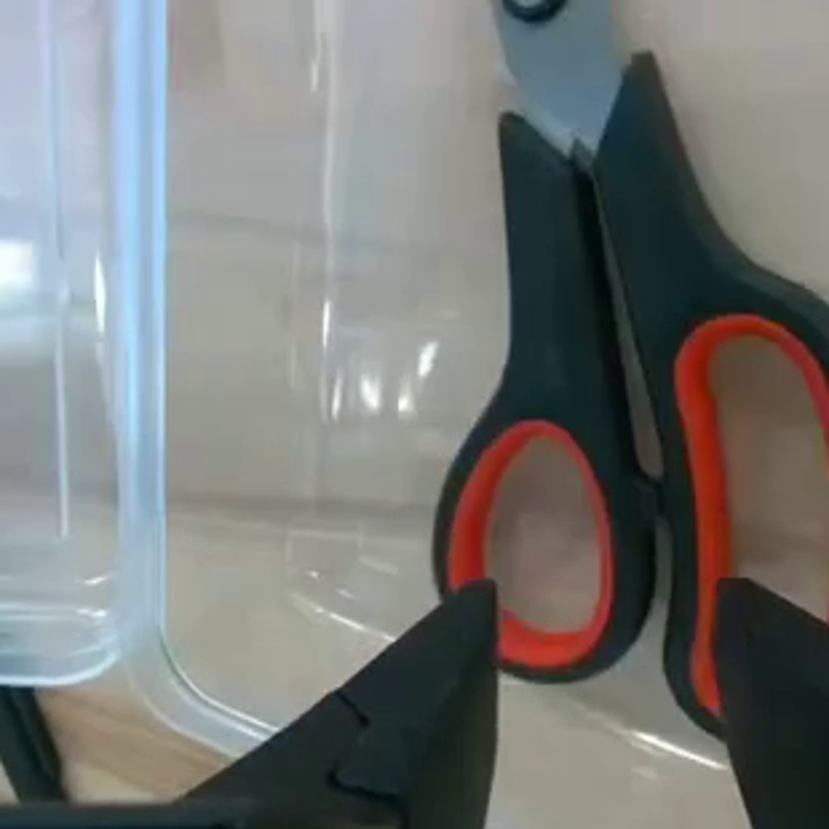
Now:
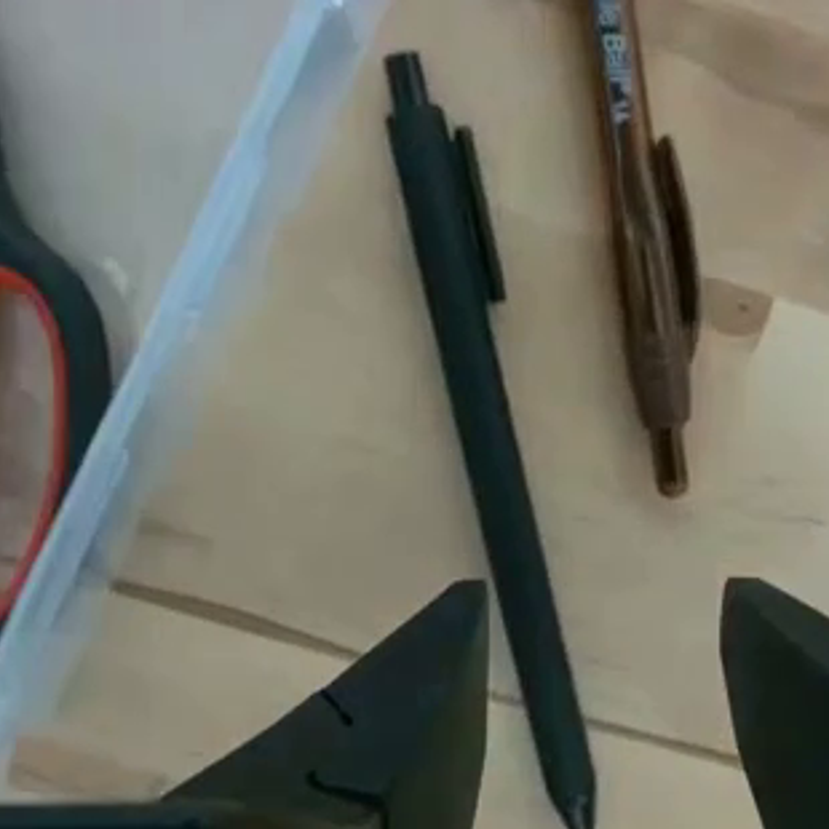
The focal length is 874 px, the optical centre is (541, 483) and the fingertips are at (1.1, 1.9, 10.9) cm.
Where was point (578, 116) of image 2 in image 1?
out of view
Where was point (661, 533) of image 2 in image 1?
out of view
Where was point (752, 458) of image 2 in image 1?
out of view
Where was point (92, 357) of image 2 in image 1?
out of view
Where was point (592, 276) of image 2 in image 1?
out of view
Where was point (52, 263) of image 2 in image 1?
[789, 291]
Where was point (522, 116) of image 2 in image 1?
out of view
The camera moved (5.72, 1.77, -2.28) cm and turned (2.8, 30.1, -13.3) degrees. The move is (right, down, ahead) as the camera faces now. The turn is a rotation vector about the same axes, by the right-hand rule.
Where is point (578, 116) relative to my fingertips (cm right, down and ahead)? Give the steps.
In image 1: out of view, so can't triangulate
Estimated depth ≈ 15.3 cm
Right of the camera = (x − centre x) × depth / focal length = (578 − 541) × 15.3 / 874 = 0.6 cm
Down from the camera = (y − centre y) × depth / focal length = (116 − 483) × 15.3 / 874 = -6.4 cm
From the fingertips = (right, down, depth) − fingertips = (0.6, -6.4, 15.3) − (1.1, 1.9, 10.9) = (-0.5, -8.3, 4.4) cm
Between the fingers? no
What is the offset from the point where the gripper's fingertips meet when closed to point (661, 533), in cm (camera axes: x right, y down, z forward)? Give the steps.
In image 1: out of view, so can't triangulate
Estimated depth ≈ 16.7 cm
Right of the camera = (x − centre x) × depth / focal length = (661 − 541) × 16.7 / 874 = 2.3 cm
Down from the camera = (y − centre y) × depth / focal length = (533 − 483) × 16.7 / 874 = 1.0 cm
From the fingertips = (right, down, depth) − fingertips = (2.3, 1.0, 16.7) − (1.1, 1.9, 10.9) = (1.2, -0.9, 5.8) cm
Between the fingers? no
